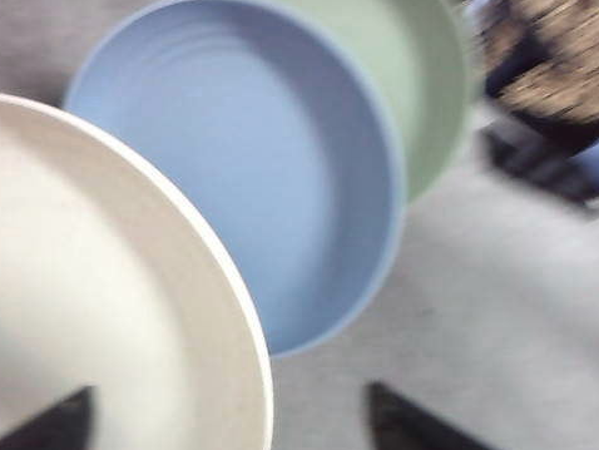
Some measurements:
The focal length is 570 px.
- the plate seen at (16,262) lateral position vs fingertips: Left 0.091m
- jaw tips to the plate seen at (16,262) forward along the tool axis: 0.122m
